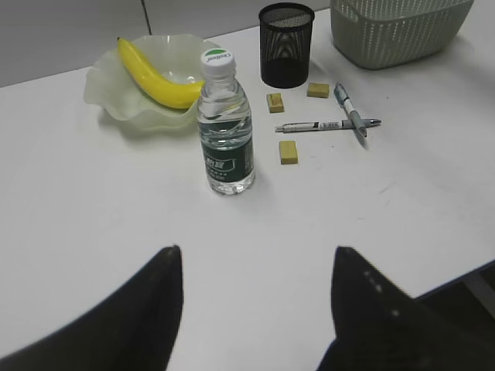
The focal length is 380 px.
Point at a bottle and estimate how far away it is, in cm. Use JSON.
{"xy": [223, 131], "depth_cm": 37.9}
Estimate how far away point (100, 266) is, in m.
0.397
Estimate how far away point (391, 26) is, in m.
0.552
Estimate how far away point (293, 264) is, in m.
0.388
